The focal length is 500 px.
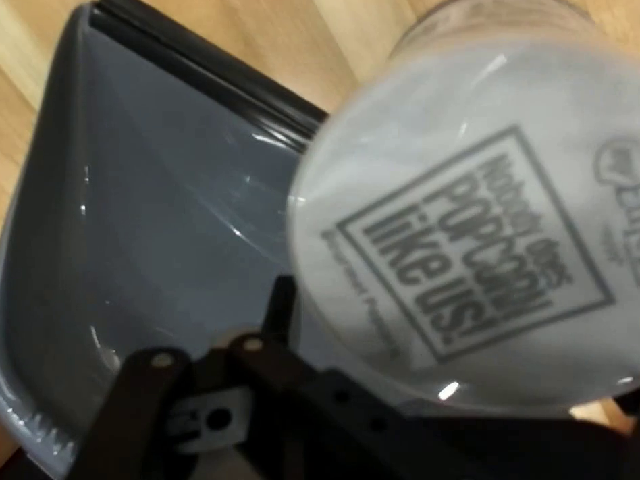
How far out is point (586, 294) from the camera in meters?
0.083

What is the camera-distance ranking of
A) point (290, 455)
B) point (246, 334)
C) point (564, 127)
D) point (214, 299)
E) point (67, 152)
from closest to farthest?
point (564, 127), point (290, 455), point (246, 334), point (67, 152), point (214, 299)

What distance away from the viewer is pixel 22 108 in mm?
225

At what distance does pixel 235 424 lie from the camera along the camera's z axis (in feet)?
0.376

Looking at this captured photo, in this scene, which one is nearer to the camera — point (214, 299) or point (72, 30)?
point (72, 30)

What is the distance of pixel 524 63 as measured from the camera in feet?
0.227

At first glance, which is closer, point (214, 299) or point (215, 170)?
point (215, 170)

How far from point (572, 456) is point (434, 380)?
2.7 centimetres

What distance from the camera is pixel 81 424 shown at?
0.850 feet

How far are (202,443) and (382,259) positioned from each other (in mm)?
61

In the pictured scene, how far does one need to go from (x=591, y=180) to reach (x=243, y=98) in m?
0.142

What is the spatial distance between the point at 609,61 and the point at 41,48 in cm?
21.1

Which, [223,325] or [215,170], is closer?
[215,170]

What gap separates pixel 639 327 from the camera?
0.271 ft

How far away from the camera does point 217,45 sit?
182mm

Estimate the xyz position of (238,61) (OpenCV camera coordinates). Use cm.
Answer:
(-2.9, -6.5, 18.2)

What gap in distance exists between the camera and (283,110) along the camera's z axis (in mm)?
188

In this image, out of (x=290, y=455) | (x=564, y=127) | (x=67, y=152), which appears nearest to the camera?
(x=564, y=127)

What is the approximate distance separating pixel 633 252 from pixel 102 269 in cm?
23.4

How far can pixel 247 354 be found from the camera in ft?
0.359

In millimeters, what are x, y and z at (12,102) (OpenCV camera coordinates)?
(-134, -60, 225)

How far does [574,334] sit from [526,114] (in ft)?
0.136

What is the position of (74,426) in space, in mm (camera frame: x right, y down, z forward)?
(-122, 93, 254)
